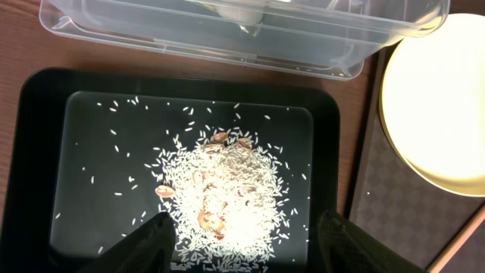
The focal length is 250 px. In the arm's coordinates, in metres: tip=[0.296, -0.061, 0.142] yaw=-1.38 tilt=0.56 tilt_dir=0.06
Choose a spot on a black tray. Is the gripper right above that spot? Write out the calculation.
Black tray: at (53, 98)
Spot straight below the gripper: (230, 186)
Offset right in the picture ≈ -0.166 m
Offset up in the picture ≈ 0.079 m
Picture right, in the arm's axes = (cos(yaw), sin(yaw)) = (cos(-1.38), sin(-1.38)) = (0.190, -0.982)
Picture up, in the arm's axes = (-sin(yaw), cos(yaw)) = (0.982, 0.190)
Move = offset right · picture right + offset up · picture up = -0.166 · (0.190, -0.982) + 0.079 · (0.982, 0.190) = (0.046, 0.178) m
New position = tip + move = (0.296, -0.061) + (0.046, 0.178) = (0.342, 0.117) m
Distance to move = √(0.046² + 0.178²) = 0.184 m
Lined up (within 0.02 m)? 0.184 ≥ 0.02, so no
